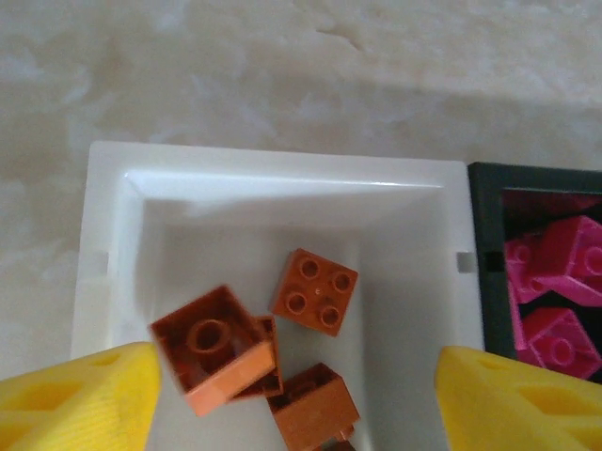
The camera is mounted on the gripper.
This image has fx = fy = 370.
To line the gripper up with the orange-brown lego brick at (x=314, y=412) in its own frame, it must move fifty-eight millimetres down.
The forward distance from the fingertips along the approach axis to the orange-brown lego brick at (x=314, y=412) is thirty millimetres.
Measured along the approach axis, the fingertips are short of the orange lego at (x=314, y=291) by sixty-eight millimetres.
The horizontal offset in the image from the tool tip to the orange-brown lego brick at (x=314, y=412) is seven millimetres to the right.
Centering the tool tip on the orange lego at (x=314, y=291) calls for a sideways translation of eight millimetres to the right.
